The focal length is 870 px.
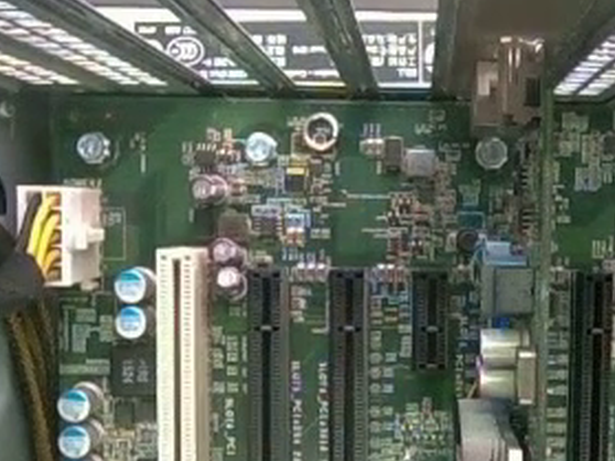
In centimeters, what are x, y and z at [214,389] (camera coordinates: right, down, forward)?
(-2.3, 4.1, 22.6)

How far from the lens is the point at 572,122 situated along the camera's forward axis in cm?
21.6

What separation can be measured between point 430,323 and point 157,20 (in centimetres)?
10.3

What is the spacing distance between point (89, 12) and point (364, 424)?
12.4 cm

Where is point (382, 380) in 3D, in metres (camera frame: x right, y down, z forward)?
(0.019, 0.039, 0.222)

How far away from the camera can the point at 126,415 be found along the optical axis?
229 millimetres

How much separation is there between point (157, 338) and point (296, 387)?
0.119 feet

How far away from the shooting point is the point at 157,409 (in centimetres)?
22.8

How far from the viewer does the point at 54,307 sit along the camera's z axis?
23.2 centimetres

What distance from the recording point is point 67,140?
23.2 centimetres

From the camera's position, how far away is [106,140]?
9.09 inches

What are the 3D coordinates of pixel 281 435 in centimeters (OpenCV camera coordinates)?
(-0.6, 5.3, 22.5)

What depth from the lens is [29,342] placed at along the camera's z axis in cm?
22.6

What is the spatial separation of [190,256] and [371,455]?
6.8 centimetres

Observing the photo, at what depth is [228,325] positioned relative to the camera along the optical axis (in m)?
0.226

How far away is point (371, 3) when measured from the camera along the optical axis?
0.446 feet

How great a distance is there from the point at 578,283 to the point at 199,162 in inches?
3.98

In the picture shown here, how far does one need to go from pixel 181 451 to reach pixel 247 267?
4.8 centimetres
